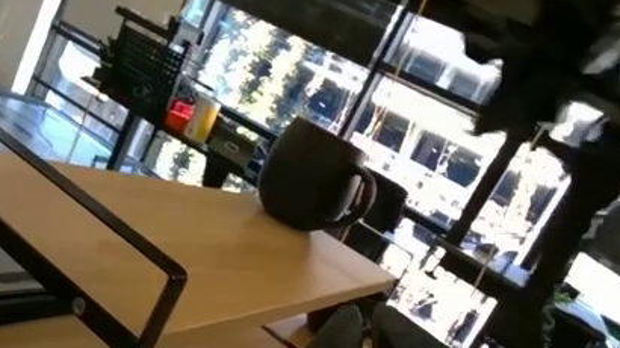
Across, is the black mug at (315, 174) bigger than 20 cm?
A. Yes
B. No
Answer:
B. No
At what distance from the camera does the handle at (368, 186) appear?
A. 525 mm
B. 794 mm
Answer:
A. 525 mm
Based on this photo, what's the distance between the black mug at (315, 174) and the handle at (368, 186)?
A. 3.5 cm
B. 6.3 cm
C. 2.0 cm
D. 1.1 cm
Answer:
B. 6.3 cm
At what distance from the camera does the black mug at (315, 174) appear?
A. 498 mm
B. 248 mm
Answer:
A. 498 mm
